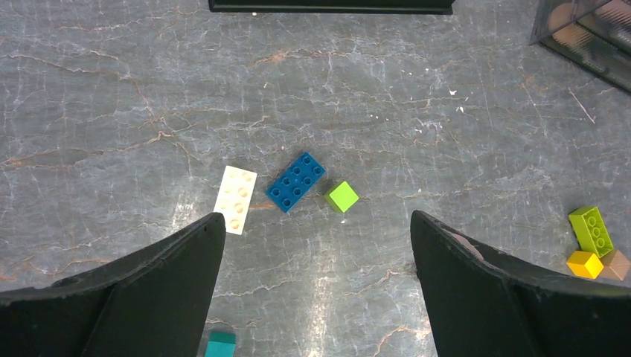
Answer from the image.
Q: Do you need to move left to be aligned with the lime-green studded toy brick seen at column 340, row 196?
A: No
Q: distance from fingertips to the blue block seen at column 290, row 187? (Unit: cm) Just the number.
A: 19.6
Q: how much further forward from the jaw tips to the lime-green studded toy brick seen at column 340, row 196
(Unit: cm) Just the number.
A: 12.2
